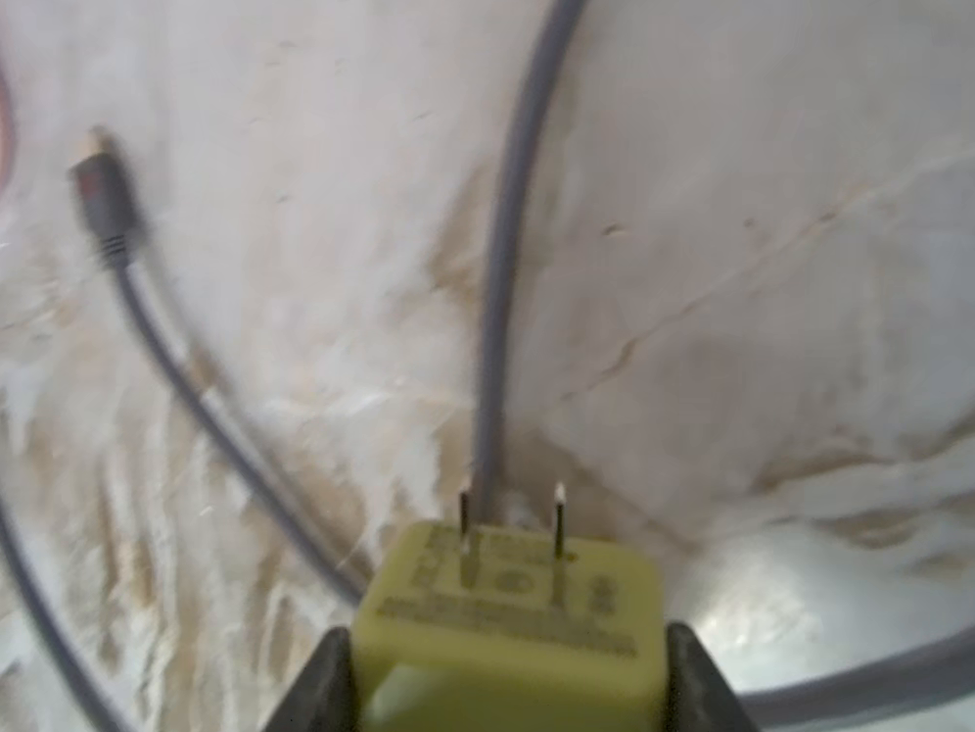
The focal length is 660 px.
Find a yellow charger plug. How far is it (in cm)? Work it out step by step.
Location: (506, 630)
Edges: (357, 700), (665, 700)
Span in pixels = 665 − 357 = 308 px
Real span ≈ 3.5 cm
Distance = focal length × real span ÷ span in pixels = 660 × 3.5 ÷ 308 = 7.5 cm
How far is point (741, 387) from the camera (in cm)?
11.1
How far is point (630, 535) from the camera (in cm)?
12.3
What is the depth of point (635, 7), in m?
0.11
